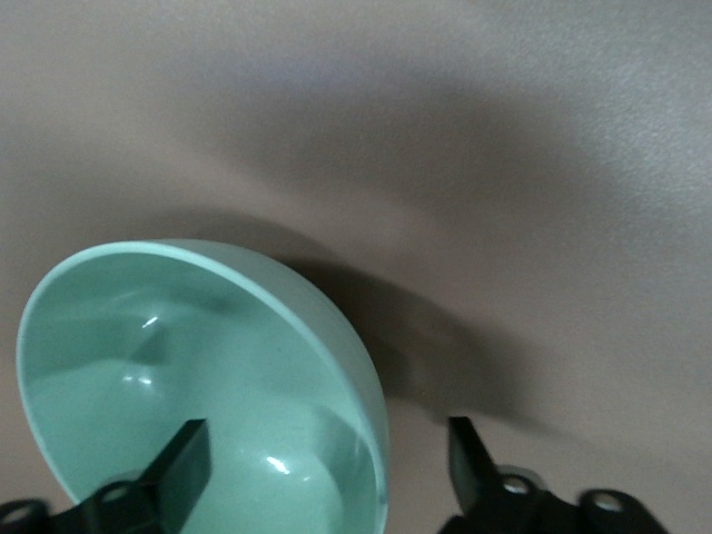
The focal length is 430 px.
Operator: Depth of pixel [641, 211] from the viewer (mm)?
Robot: 126 millimeters
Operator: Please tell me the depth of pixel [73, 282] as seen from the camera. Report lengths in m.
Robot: 0.146 meters
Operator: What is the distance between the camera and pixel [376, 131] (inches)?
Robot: 5.6 inches
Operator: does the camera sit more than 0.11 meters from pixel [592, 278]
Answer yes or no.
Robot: Yes
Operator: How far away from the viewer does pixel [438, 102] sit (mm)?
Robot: 134 millimeters
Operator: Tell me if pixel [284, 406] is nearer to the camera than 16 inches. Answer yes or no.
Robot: Yes
